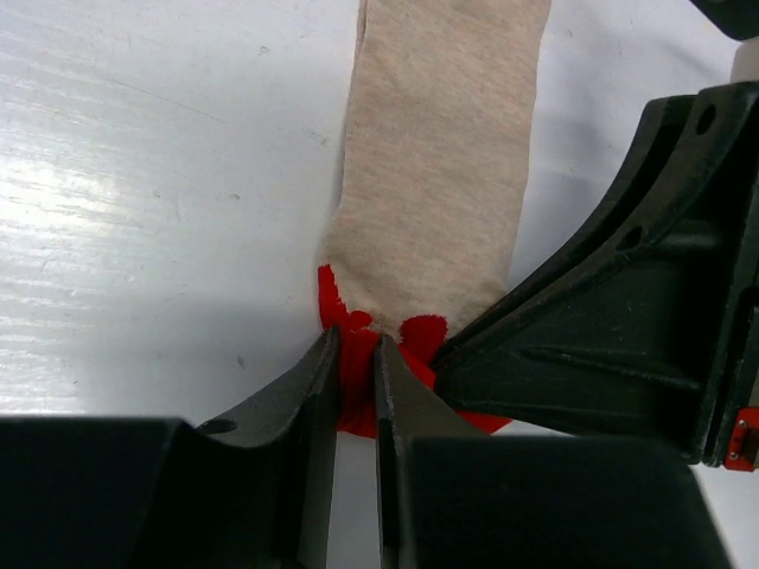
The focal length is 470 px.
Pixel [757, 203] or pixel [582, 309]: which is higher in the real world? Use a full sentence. Of pixel [757, 203] and pixel [582, 309], pixel [757, 203] is higher.
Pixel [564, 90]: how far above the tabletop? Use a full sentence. Pixel [564, 90] is 0.0 centimetres above the tabletop.
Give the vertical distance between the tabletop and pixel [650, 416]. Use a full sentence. Relative to the tabletop, the height of pixel [650, 416] is 6.3 centimetres.
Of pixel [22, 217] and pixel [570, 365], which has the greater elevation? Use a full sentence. The one that's higher is pixel [570, 365].
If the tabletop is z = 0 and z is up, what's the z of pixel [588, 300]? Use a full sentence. Measured up from the tabletop, pixel [588, 300] is at 6.0 centimetres.
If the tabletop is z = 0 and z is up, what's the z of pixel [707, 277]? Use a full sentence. Pixel [707, 277] is 8.1 centimetres above the tabletop.
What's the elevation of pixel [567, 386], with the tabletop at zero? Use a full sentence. Measured up from the tabletop, pixel [567, 386] is at 4.9 centimetres.
